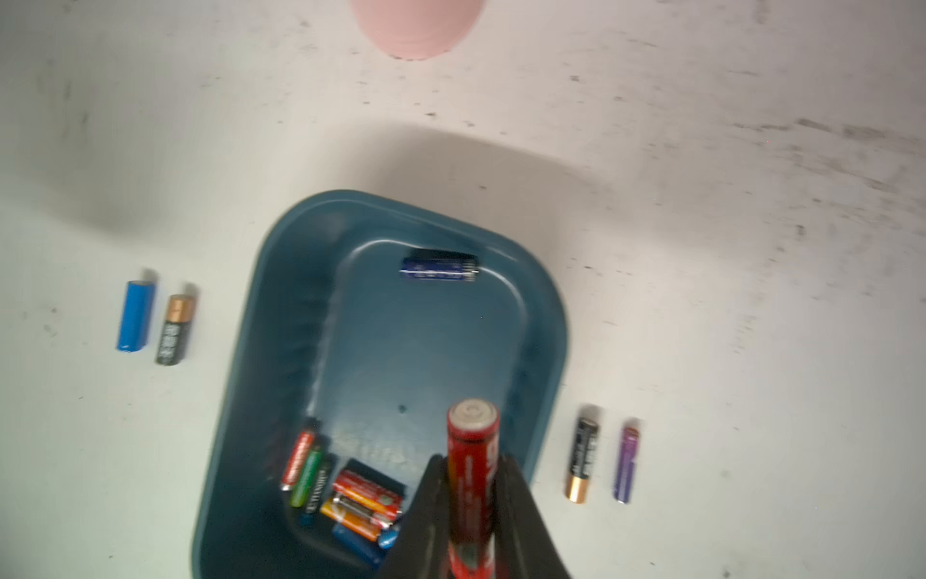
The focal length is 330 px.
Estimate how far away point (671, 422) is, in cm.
21.2
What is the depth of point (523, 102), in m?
0.213
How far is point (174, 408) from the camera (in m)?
0.245
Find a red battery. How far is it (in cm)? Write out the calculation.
Location: (470, 415)
Edge pixels: (449, 488), (492, 488)
Span in the image = 492 − 449 = 43 px
Real span ≈ 1.1 cm
Distance = focal length × real span ÷ span in the image = 330 × 1.1 ÷ 43 = 8.4 cm
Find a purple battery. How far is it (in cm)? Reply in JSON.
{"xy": [632, 435], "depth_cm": 20.7}
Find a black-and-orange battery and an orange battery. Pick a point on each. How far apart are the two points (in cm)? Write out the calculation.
Black-and-orange battery: at (181, 304), depth ≈ 23.6 cm
Orange battery: at (333, 511), depth ≈ 22.3 cm
Gap across the image ≈ 17.5 cm
Depth gap = 23.6 − 22.3 = 1.3 cm
Straight-line distance = √(gap across the image² + depth gap²) = √(17.5² + 1.3²) = 17.5 cm
